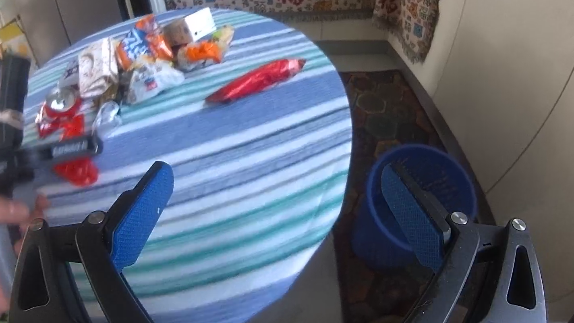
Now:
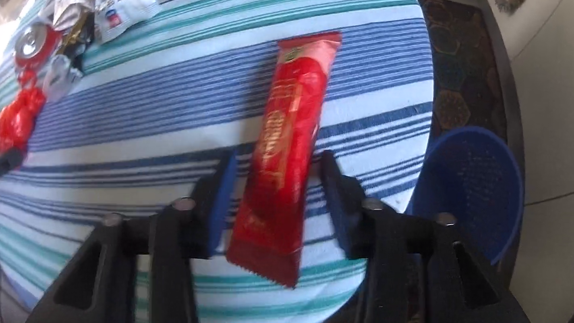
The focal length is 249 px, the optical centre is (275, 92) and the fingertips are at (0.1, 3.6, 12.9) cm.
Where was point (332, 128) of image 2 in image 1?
[297, 123]
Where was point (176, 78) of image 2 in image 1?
[201, 117]
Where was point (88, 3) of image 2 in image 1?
[114, 77]
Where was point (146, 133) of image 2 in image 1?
[190, 145]
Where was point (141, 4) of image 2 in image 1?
[173, 75]
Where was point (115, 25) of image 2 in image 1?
[151, 88]
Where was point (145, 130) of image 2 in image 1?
[189, 144]
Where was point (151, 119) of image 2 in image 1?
[191, 138]
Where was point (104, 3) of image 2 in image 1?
[143, 73]
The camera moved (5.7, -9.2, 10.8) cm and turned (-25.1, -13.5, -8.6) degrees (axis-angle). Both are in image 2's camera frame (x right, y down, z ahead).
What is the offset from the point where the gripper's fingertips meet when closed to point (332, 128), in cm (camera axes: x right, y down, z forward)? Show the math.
Same point in image 1: (297, 123)
Lens distortion: small
Corrected for the turn = (297, 123) rotated by (25.1, 13.5, 8.6) degrees = (365, 18)
Shift in y = 18 - 128 = -110 px
Pixels from centre = 18 - 92 = -74 px
Depth = (focal length · move down - pixels from centre · move ahead) / shift = (249 · (-9.2) - (-74) · 10.8) / (-110) = (-2290.8 - (-799.2)) / (-110) = -1491.6 / (-110) = 13.6 cm
Right of the camera = (x - centre x) · depth / focal length = (332 - 275) · 13.6 / 249 = 3.1 cm
Down from the camera = (y - centre y) · depth / focal length = (128 - 92) · 13.6 / 249 = 2.0 cm
From the fingertips = (right, down, depth) - fingertips = (3.1, 2.0, 13.6) - (0.1, 3.6, 12.9) = (3.0, -1.6, 0.7) cm
Between the fingers? maybe
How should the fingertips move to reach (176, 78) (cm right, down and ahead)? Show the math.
Same point in image 1: (201, 117)
Lens distortion: small
Corrected for the turn = (201, 117) rotated by (25.1, 13.5, 8.6) degrees = (265, -2)
Shift in x = 265 - 176 = 89 px
Pixels from centre = 265 - 275 = -10 px
Depth = (focal length · move right - pixels from centre · move ahead) / shift = (249 · 5.7 - (-10) · 10.8) / 89 = (1419.3 - (-108)) / 89 = 1527.3 / 89 = 17.2 cm
Right of the camera ≈ -7.2 cm
Down from the camera ≈ -1.0 cm
From the fingertips = (right, down, depth) - fingertips = (-7.2, -1.0, 17.2) - (0.1, 3.6, 12.9) = (-7.3, -4.6, 4.3) cm
Between the fingers? no
